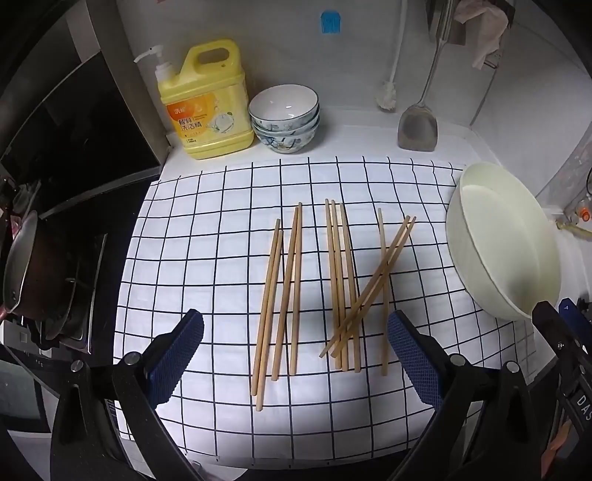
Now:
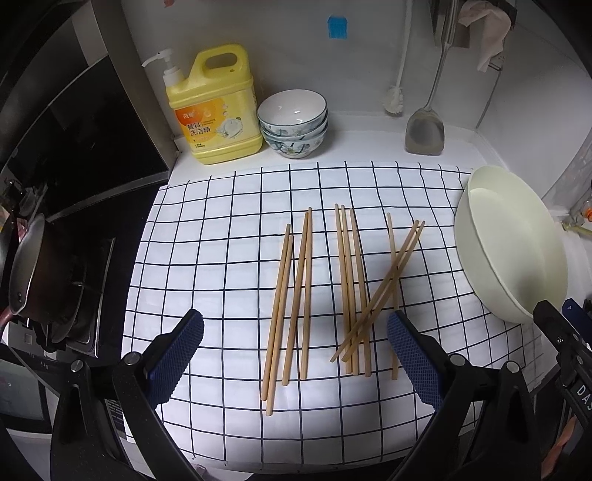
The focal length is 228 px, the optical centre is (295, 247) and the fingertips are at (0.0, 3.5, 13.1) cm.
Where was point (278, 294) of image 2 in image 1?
[268, 289]
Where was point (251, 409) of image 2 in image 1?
[242, 404]
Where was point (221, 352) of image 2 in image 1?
[211, 347]
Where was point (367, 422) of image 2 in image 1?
[357, 418]
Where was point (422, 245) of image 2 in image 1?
[413, 241]
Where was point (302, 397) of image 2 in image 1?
[291, 393]
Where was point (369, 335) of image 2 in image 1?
[358, 331]
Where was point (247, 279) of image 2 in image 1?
[236, 274]
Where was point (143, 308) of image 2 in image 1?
[134, 303]
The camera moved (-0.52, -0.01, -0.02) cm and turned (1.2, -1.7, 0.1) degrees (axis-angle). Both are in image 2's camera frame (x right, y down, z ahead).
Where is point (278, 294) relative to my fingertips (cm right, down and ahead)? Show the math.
Same point in image 1: (268, 289)
Lens distortion: small
With the camera's turn undone = (268, 289) rotated by (-1.2, 1.7, -0.1) degrees = (275, 294)
Disparity in x = 275 − 278 = -3 px, too small to triangulate
Depth ≈ 28.4 cm
Right of the camera = (x − centre x) × depth ÷ focal length = (278 − 295) × 28.4 ÷ 228 = -2.1 cm
Down from the camera = (y − centre y) × depth ÷ focal length = (294 − 247) × 28.4 ÷ 228 = 5.9 cm
Offset = (right, down, depth) − fingertips = (-2.1, 5.9, 28.4) − (0.0, 3.5, 13.1) = (-2.1, 2.4, 15.3) cm
Would closing now pinch that exact spot? no
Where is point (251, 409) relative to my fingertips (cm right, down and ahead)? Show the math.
Same point in image 1: (242, 404)
Lens distortion: too large to triangulate
Depth ≈ 21.8 cm
Right of the camera ≈ -5.3 cm
Down from the camera ≈ 19.3 cm
Offset = (right, down, depth) − fingertips = (-5.3, 19.3, 21.8) − (0.0, 3.5, 13.1) = (-5.3, 15.8, 8.7) cm
Would closing now pinch that exact spot? no
